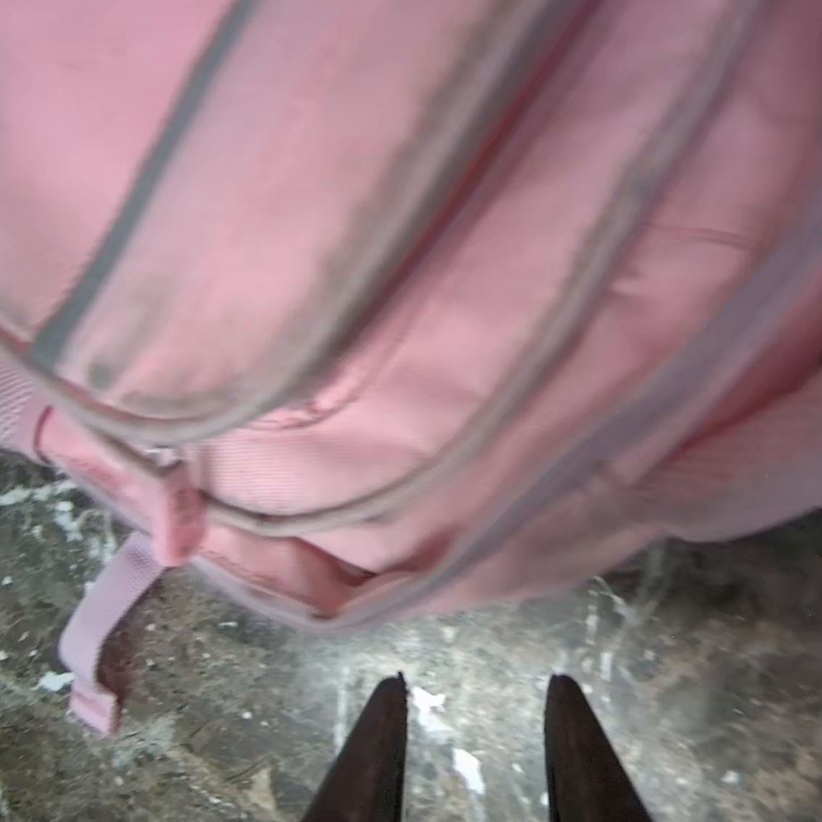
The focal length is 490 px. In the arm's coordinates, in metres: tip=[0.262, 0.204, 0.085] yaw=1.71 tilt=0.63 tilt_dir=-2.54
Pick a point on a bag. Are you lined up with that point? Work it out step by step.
Bag: at (401, 269)
Where the gripper would land if lowered straight down: (534, 603)
Error right in the image ~ -0.011 m
Error up in the image ~ 0.080 m
Image right, in the arm's axes = (cos(yaw), sin(yaw)) = (cos(1.71), sin(1.71)) = (-0.139, 0.990)
Image up, in the arm's axes = (-sin(yaw), cos(yaw)) = (-0.990, -0.139)
Move = error right * image right + error up * image up = -0.011 * (-0.139, 0.990) + 0.080 * (-0.990, -0.139) = (-0.078, -0.022) m
Goal = tip + move = (0.262, 0.204) + (-0.078, -0.022) = (0.184, 0.182) m
Length of the move = sqrt((-0.078)**2 + (-0.022)**2) = 0.081 m
Lined up (within 0.02 m)? 0.081 >= 0.02, so no
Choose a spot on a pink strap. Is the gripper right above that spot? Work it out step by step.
Pink strap: at (129, 575)
Where the gripper would land if lowered straight down: (534, 603)
Error right in the image ~ -0.173 m
Error up in the image ~ 0.000 m
Image right, in the arm's axes = (cos(yaw), sin(yaw)) = (cos(1.71), sin(1.71)) = (-0.139, 0.990)
Image up, in the arm's axes = (-sin(yaw), cos(yaw)) = (-0.990, -0.139)
Move = error right * image right + error up * image up = -0.173 * (-0.139, 0.990) + 0.000 * (-0.990, -0.139) = (0.024, -0.171) m
Goal = tip + move = (0.262, 0.204) + (0.024, -0.171) = (0.286, 0.033) m
Length of the move = sqrt(0.024**2 + (-0.171)**2) = 0.173 m
Lined up (within 0.02 m)? 0.173 >= 0.02, so no
